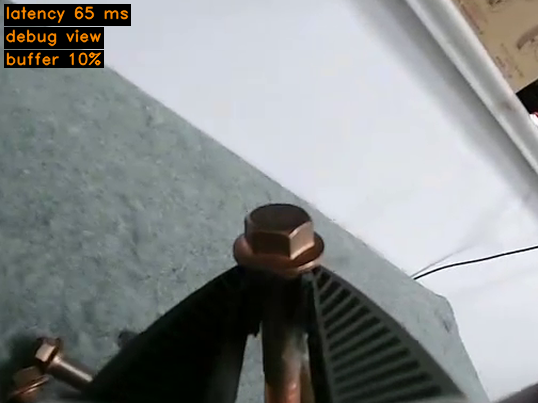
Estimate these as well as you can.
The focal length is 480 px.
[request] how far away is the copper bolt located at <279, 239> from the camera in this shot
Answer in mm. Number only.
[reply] 109
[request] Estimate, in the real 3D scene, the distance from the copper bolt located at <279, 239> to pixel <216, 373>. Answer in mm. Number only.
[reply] 33
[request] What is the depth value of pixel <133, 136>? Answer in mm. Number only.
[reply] 410
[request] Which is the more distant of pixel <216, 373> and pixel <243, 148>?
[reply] pixel <243, 148>
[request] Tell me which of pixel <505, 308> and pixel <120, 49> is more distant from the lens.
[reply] pixel <505, 308>
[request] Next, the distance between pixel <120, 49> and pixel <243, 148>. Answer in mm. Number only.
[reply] 161
